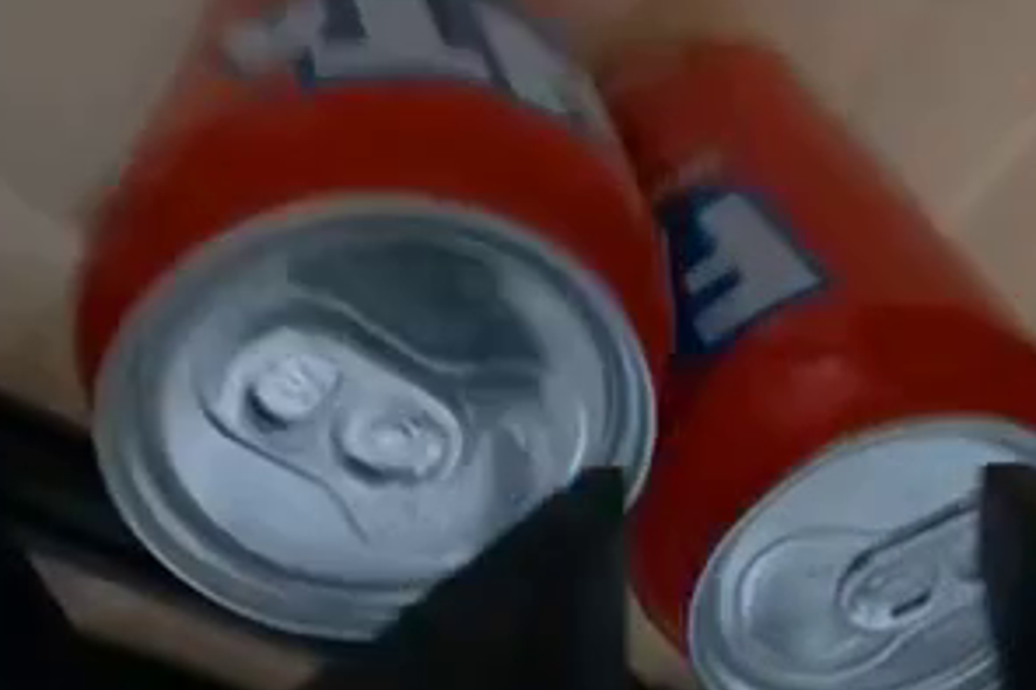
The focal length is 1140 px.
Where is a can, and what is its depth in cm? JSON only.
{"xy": [372, 316], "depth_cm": 11.0}
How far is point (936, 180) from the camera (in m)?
0.27
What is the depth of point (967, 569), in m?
0.15
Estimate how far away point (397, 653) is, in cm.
6.9
